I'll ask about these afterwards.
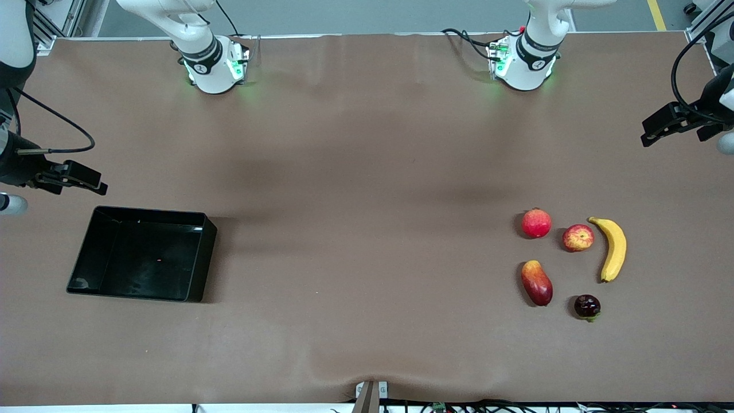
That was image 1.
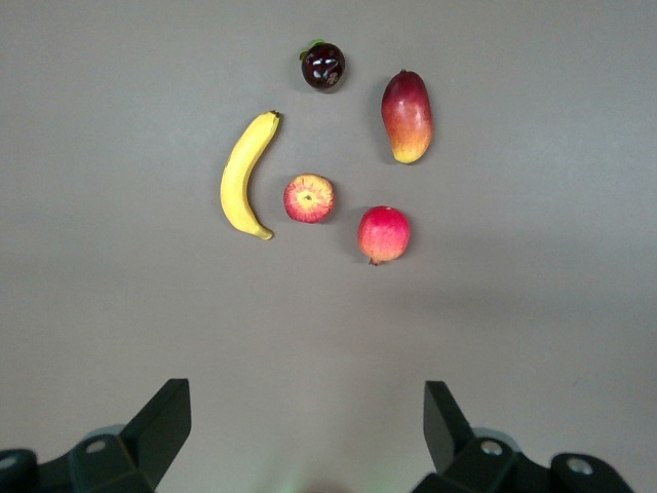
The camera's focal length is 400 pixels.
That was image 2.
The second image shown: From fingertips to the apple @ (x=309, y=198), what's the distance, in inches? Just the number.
16.4

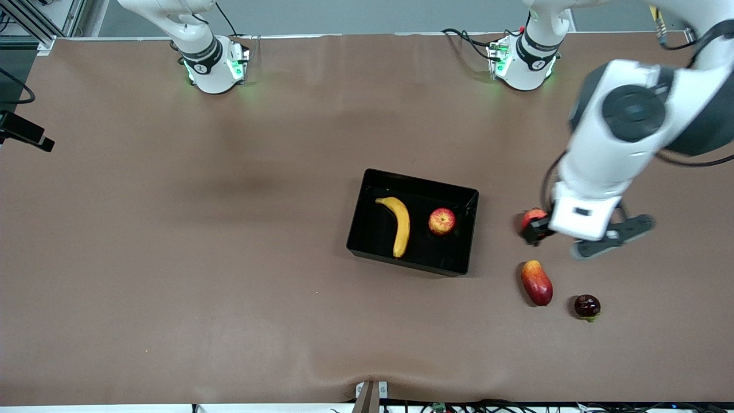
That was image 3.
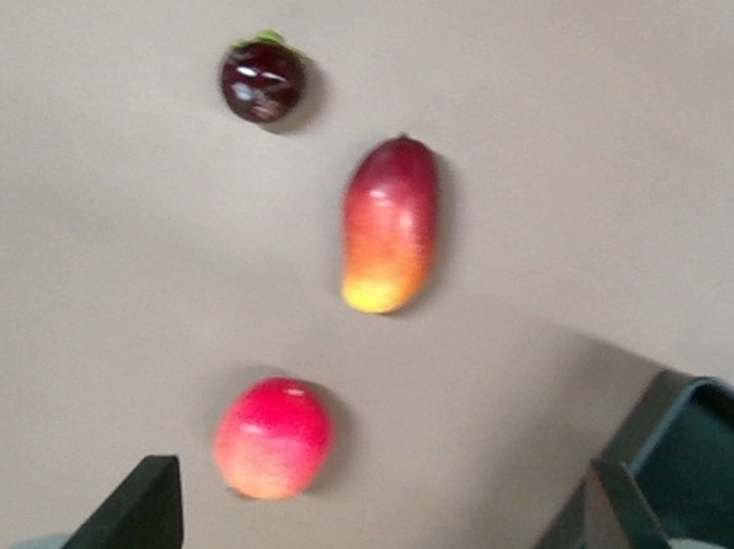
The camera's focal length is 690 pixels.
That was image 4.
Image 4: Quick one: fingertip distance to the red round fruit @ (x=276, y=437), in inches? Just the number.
12.0

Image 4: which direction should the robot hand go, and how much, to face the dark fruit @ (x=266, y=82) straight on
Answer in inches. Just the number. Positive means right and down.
(-4.0, -5.5)

